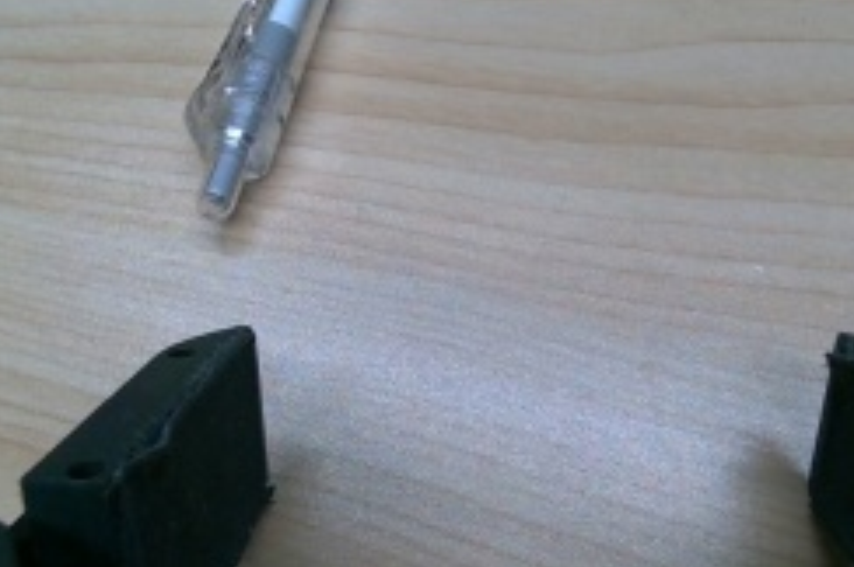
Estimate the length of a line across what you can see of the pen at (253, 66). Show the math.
Real span: about 1.5 cm
Endpoints: (217, 53), (299, 83)
Span in pixels = sqrt((299 - 217)^2 + (83 - 53)^2) = 87 px
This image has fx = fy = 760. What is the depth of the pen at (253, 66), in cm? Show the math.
Distance from the camera = focal length * real span / span in pixels = 760 * 1.5 / 87 = 13.1 cm
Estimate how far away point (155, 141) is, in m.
0.132
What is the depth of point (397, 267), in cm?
12.0
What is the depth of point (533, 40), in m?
0.144
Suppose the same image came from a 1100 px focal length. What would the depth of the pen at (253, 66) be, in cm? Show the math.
Distance from the camera = focal length * real span / span in pixels = 1100 * 1.5 / 87 = 19.0 cm
